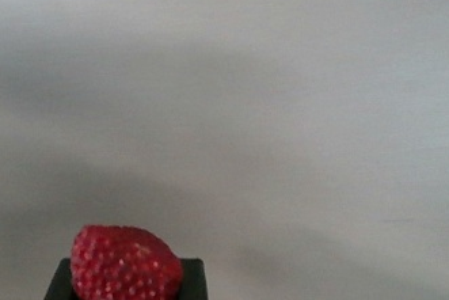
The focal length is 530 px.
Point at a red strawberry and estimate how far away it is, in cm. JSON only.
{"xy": [128, 276], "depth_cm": 13.5}
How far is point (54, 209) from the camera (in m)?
0.256
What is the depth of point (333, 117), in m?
0.227
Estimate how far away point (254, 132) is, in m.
0.234
